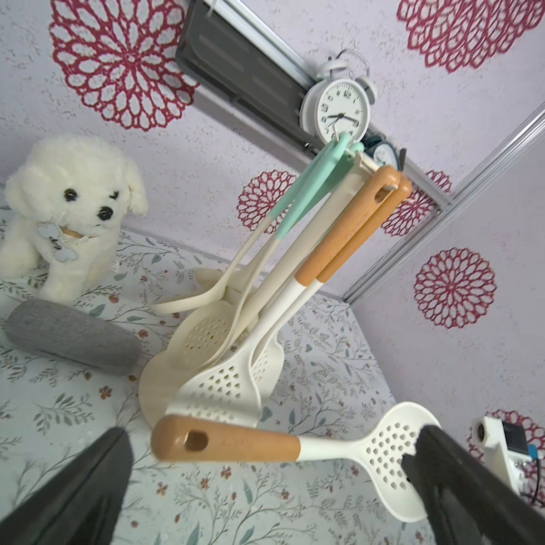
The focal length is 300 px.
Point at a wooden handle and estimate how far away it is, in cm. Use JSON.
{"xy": [374, 194], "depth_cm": 25.8}
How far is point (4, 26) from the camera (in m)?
0.407
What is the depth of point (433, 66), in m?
0.580
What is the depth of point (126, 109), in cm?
50.8
